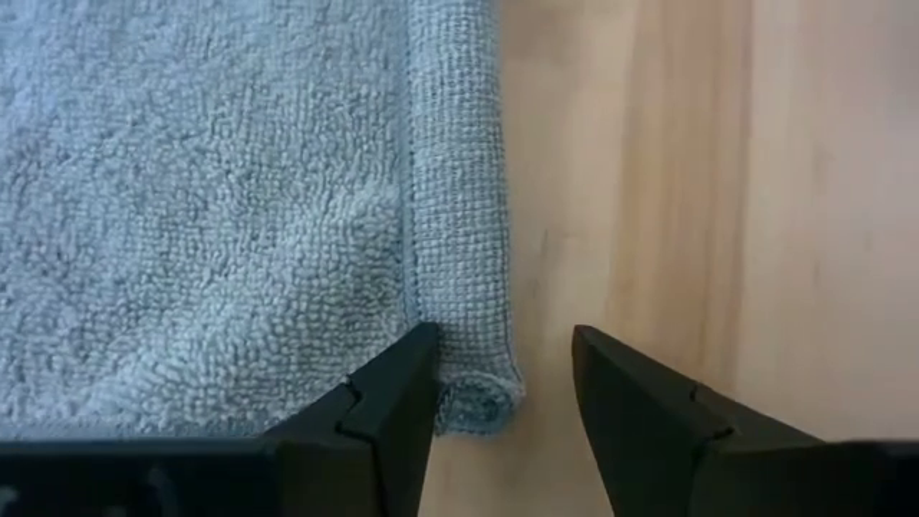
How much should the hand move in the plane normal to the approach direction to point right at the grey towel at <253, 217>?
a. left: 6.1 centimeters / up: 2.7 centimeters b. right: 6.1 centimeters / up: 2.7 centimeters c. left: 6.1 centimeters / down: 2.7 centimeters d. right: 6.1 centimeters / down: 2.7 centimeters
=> a
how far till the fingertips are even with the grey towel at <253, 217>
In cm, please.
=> 1.4 centimeters.
